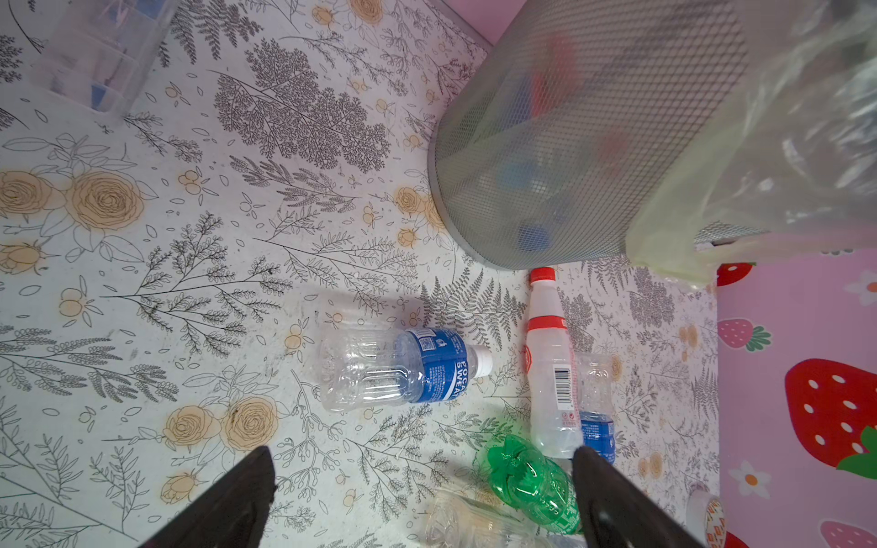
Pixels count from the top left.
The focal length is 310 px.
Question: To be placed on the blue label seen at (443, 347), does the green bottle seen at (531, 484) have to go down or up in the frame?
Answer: Up.

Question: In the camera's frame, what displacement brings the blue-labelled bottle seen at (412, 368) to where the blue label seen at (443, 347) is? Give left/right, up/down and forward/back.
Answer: Right 0.026 m, up 0.012 m, forward 0.020 m.

